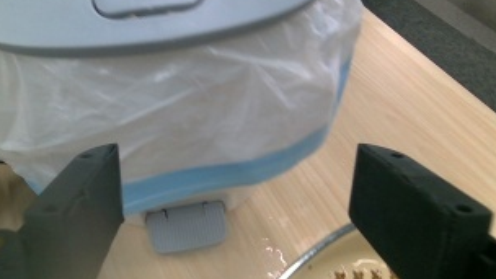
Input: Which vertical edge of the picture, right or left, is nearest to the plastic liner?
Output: left
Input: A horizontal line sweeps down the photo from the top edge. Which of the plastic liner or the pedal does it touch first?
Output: the plastic liner
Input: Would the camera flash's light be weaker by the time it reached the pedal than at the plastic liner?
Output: yes
